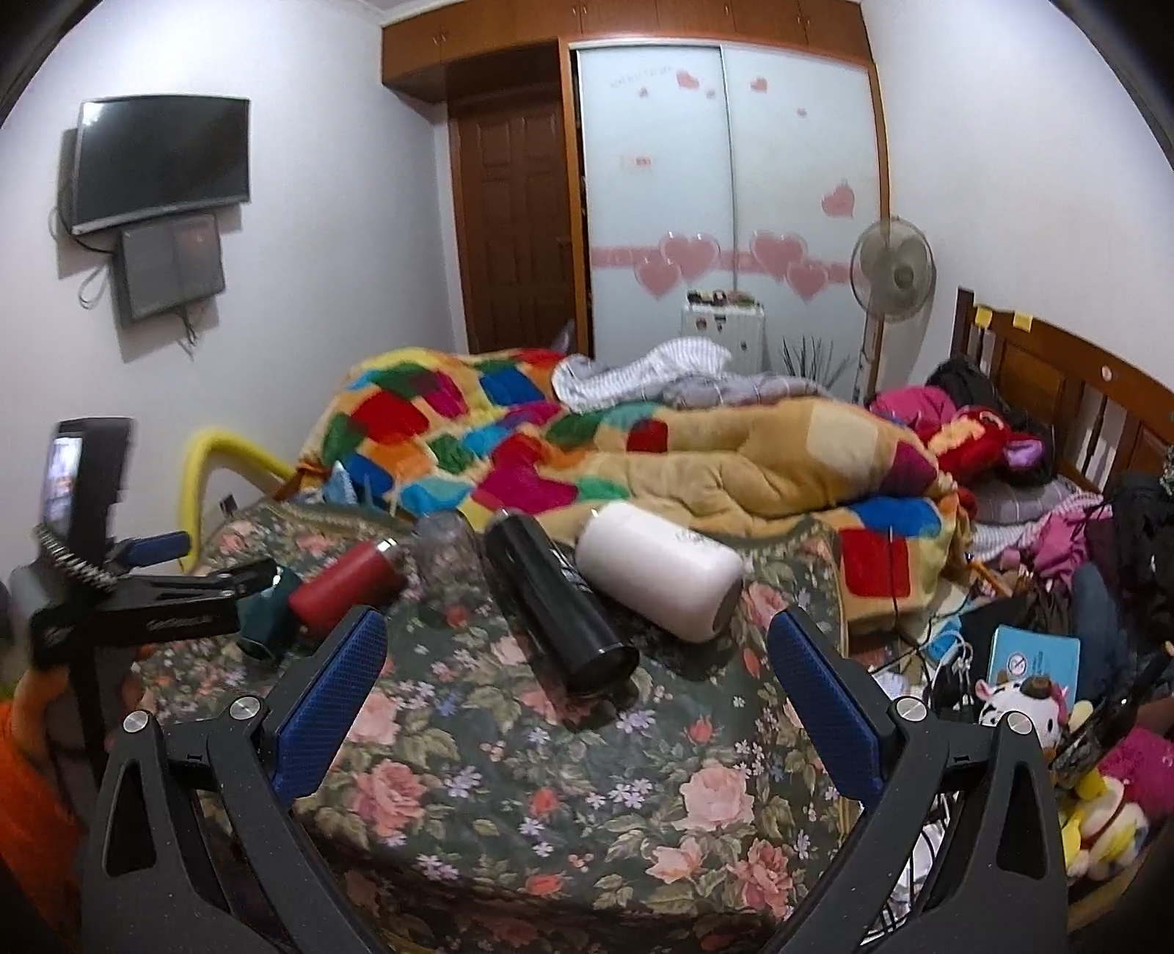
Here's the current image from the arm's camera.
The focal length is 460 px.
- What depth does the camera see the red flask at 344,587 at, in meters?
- 0.396 meters
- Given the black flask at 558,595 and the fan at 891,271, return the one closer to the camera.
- the black flask
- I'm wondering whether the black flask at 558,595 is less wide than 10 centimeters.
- yes
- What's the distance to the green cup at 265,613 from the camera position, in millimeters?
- 359 millimeters
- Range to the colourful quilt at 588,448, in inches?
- 34.8 inches
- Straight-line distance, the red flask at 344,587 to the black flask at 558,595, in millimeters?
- 216 millimeters
